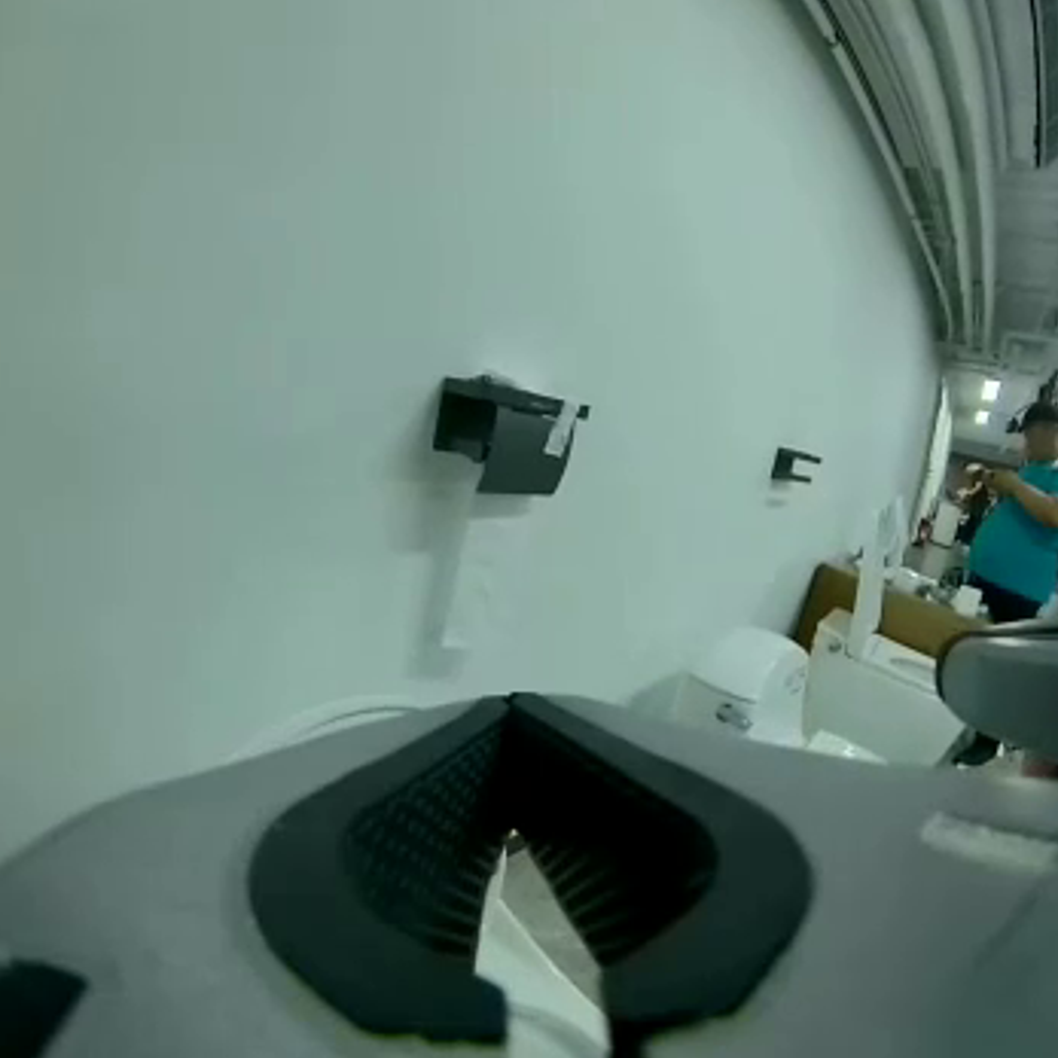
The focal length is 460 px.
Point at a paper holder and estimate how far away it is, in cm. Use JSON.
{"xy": [504, 437], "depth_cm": 55.5}
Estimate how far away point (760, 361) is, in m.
1.073
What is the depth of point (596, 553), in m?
0.860
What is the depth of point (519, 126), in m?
0.570
